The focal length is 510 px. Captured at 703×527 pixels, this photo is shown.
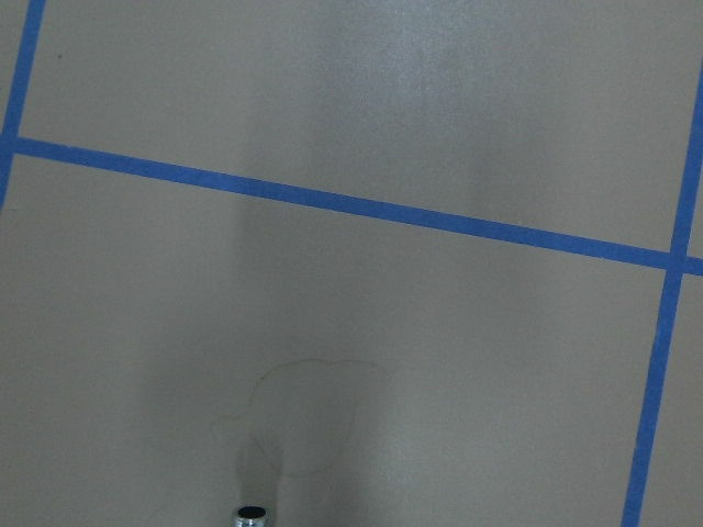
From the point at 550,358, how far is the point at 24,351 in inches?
12.26

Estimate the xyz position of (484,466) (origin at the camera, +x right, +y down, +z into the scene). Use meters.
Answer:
(0.078, 0.120, 0.296)

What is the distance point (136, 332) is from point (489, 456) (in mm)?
220

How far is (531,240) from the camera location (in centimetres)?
29.7

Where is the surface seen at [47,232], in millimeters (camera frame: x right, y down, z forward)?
(-181, -18, 302)

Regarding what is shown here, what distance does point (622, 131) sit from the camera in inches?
11.70

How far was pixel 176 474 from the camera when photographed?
0.981 ft

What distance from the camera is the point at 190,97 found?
0.989ft

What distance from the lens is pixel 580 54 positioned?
0.978 ft

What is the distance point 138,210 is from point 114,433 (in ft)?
0.44

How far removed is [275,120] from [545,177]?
0.534ft

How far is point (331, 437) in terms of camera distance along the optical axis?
0.978 ft

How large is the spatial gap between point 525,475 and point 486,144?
7.71 inches

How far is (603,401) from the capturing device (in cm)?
29.6

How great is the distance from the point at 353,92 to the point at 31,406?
0.877 feet

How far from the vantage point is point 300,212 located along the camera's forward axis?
0.30 meters

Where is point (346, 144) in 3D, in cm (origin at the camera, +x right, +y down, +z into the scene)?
(-0.3, -6.9, 30.0)

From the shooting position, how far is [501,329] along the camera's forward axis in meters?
0.30
